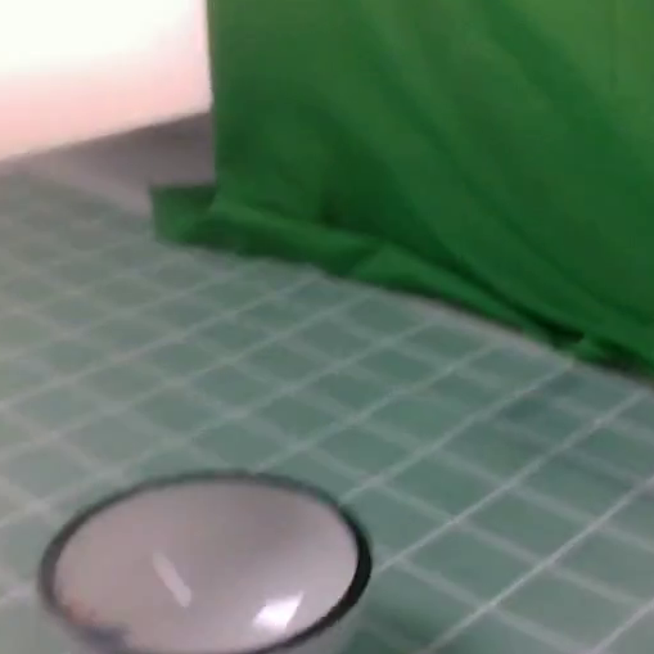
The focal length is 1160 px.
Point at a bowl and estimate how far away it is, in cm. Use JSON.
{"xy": [204, 571], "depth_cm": 43.1}
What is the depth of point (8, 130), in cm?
107.3
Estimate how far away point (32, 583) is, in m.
0.466
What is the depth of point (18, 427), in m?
0.568
